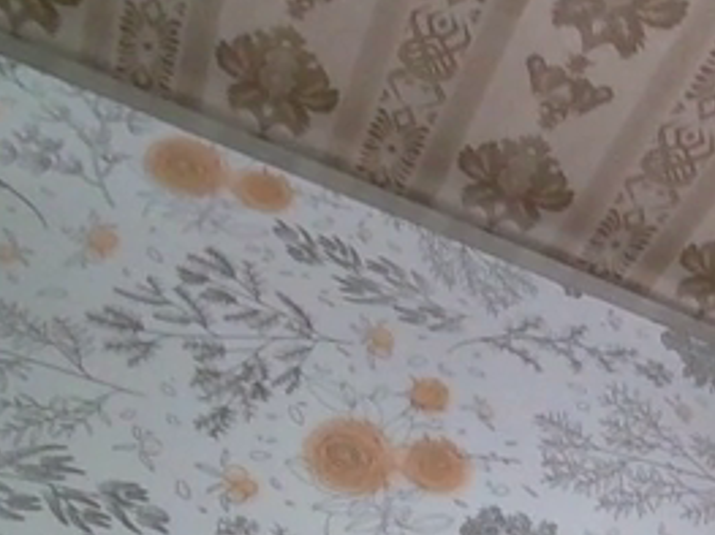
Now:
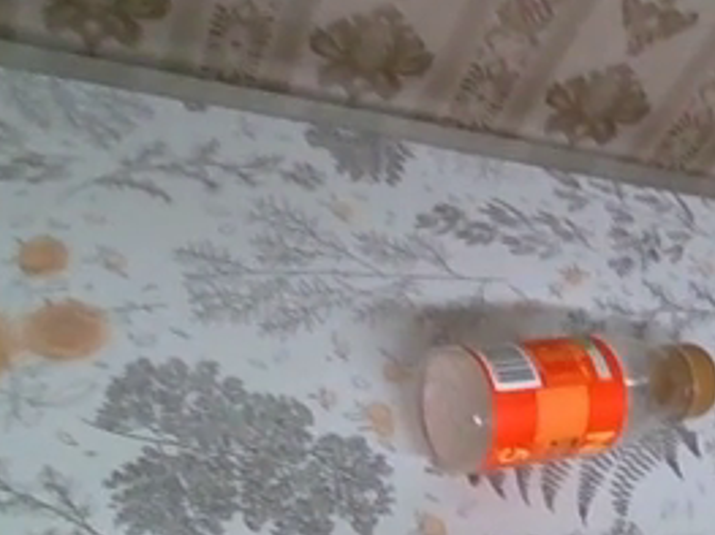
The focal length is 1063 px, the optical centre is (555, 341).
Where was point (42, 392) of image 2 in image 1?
[407, 516]
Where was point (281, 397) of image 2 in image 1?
out of view
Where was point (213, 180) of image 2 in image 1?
[577, 360]
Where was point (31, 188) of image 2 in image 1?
[429, 335]
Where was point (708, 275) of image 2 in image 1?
out of view
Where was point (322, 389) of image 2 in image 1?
out of view
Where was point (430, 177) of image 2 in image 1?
out of view
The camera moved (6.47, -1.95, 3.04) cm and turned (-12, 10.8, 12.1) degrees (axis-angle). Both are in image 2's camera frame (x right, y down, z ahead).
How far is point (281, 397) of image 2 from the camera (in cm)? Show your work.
Match in image 1: out of view, so can't triangulate
Estimated depth ≈ 48.4 cm
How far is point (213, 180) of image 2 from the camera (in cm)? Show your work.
Match in image 1: (577, 360)
Lens distortion: small
With the camera's turn undone = (577, 360) rotated by (12, -10.8, -12.1) degrees = (354, 151)
Shift in x = 354 - 213 = 141 px
Pixels from centre = 354 - 555 = -201 px
Depth = (focal length × move right - pixels from centre × move ahead) / shift = (1063 × 6.47 - (-201) × 3.04) / 141 = (6877.61 - (-611.04)) / 141 = 7488.65 / 141 = 53.1 cm
